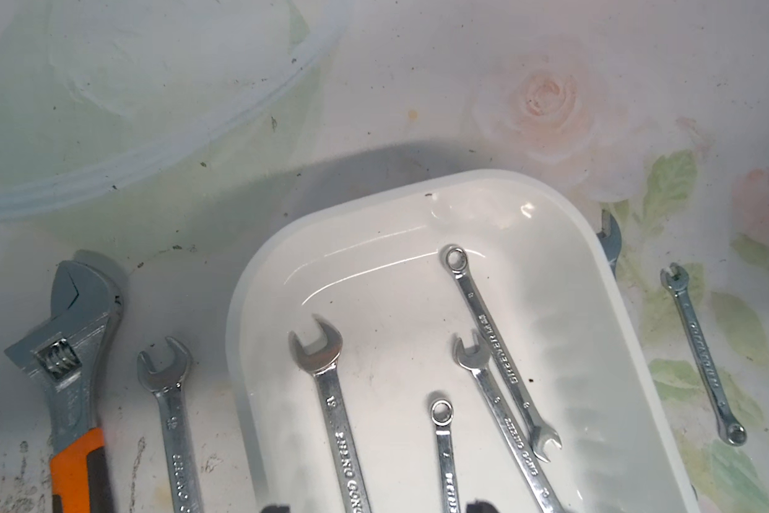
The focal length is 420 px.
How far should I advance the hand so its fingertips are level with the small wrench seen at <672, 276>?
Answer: 15.9 cm
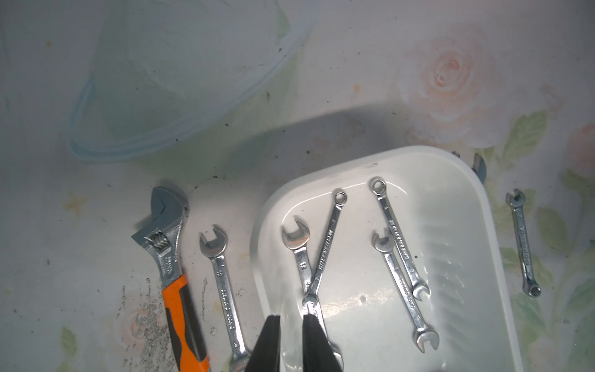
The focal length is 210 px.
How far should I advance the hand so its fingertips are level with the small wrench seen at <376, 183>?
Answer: 12.3 cm
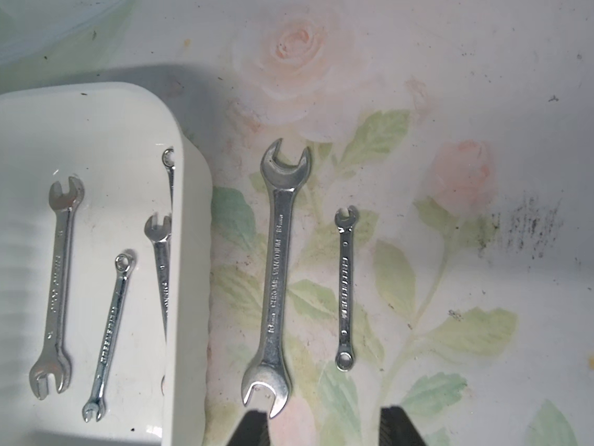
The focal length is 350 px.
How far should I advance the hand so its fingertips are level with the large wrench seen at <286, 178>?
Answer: 17.3 cm
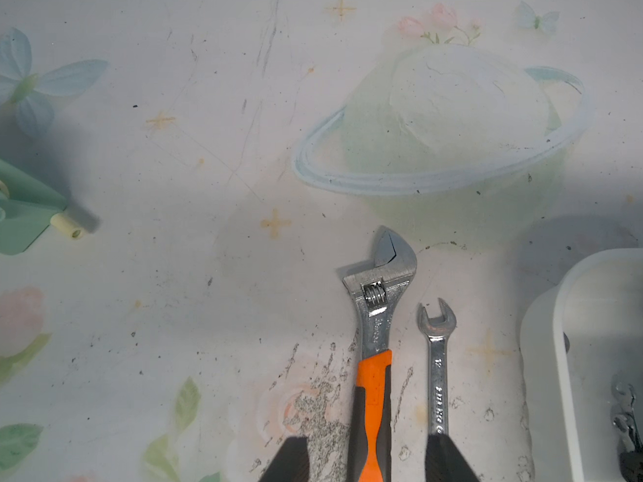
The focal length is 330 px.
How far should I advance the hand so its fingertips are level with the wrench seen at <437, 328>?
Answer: 12.6 cm
